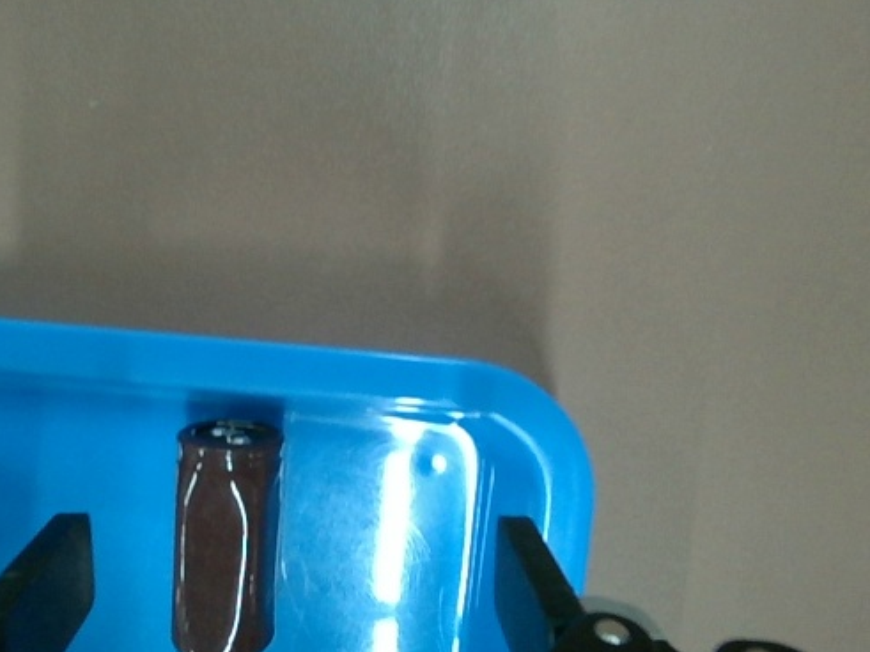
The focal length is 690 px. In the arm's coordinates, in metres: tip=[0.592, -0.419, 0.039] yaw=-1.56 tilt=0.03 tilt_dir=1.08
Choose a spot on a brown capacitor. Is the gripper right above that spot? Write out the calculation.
Brown capacitor: at (231, 539)
Going straight down, the gripper lands at: (307, 486)
Error right in the image ≈ -0.018 m
Error up in the image ≈ -0.005 m
Image right, in the arm's axes = (cos(yaw), sin(yaw)) = (cos(-1.56), sin(-1.56)) = (0.011, -1.000)
Image up, in the arm's axes = (-sin(yaw), cos(yaw)) = (1.000, 0.011)
Move = error right × image right + error up × image up = -0.018 × (0.011, -1.000) + (-0.005) × (1.000, 0.011) = (-0.005, 0.018) m
Target = tip + move = (0.592, -0.419) + (-0.005, 0.018) = (0.587, -0.401) m
Length of the move = √((-0.005)² + 0.018²) = 0.019 m
Lined up (within 0.02 m)? 0.019 < 0.02, so yes
